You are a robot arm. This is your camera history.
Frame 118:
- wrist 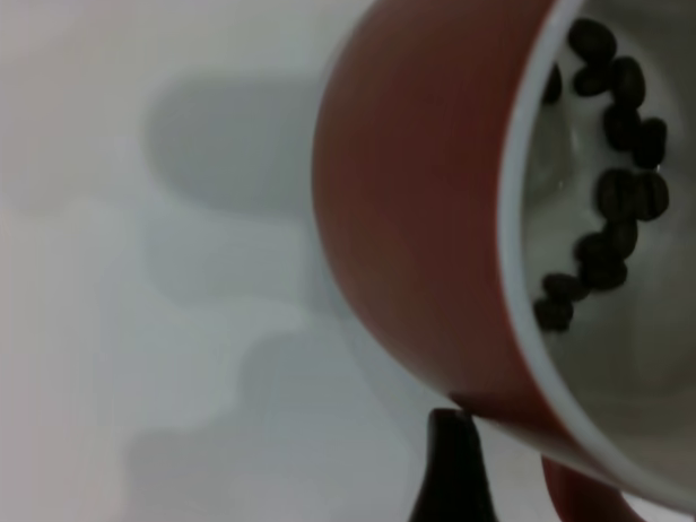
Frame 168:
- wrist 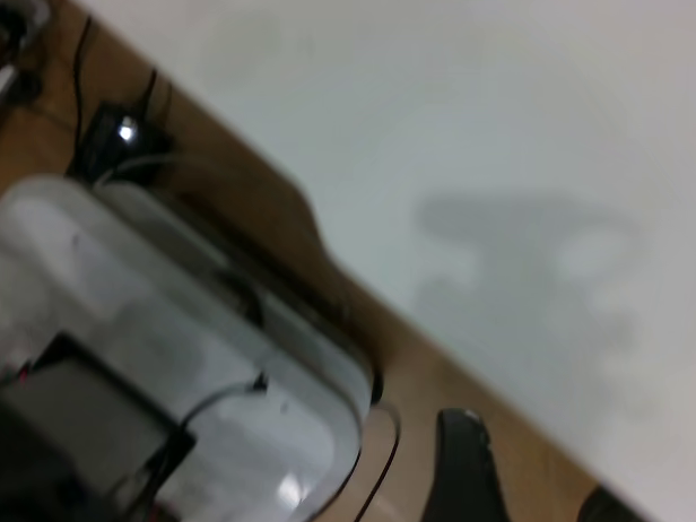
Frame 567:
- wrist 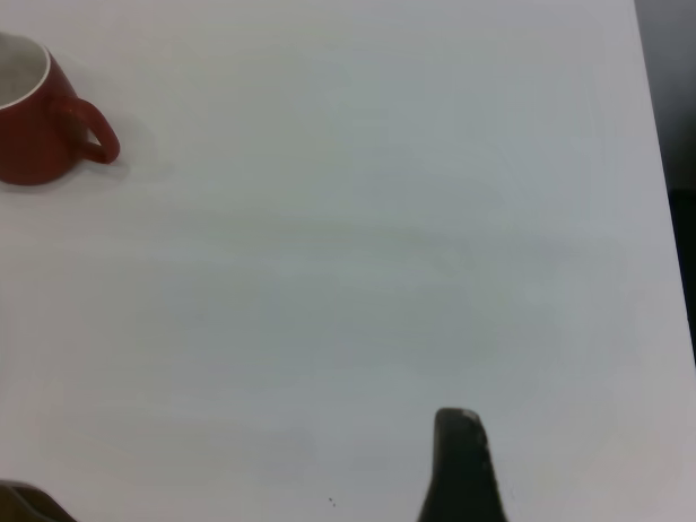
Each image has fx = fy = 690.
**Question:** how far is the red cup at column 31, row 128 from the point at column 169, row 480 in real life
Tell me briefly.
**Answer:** Best guess: 0.269 m.

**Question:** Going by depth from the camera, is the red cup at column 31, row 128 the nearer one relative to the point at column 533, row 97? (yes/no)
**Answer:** Yes

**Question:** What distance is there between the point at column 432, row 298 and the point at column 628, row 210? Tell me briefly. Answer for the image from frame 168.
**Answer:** Roughly 0.134 m.

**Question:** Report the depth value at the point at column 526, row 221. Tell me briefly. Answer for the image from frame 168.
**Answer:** Looks like 0.443 m.

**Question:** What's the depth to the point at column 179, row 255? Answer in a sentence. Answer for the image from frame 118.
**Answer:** The depth is 0.149 m.

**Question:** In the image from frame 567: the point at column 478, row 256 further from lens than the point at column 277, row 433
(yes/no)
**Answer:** Yes

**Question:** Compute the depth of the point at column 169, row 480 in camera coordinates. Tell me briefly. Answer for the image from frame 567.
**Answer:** Roughly 0.443 m.

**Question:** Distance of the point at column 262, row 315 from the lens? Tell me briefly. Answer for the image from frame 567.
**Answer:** Roughly 0.502 m from the viewpoint.

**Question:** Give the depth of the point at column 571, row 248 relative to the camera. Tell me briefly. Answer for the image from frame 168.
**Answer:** Close to 0.442 m.

